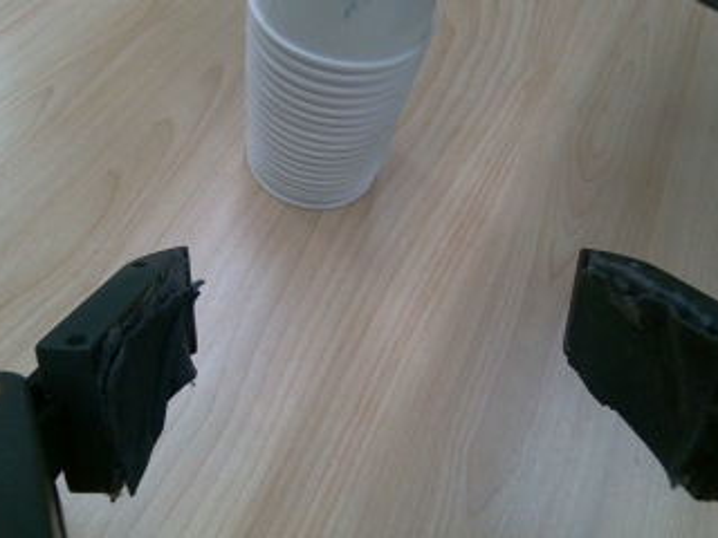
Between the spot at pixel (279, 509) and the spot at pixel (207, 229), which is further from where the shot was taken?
The spot at pixel (207, 229)
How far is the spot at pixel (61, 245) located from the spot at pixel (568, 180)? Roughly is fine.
278 millimeters
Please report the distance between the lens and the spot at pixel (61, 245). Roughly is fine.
218 millimeters
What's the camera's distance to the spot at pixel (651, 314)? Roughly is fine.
66 millimeters
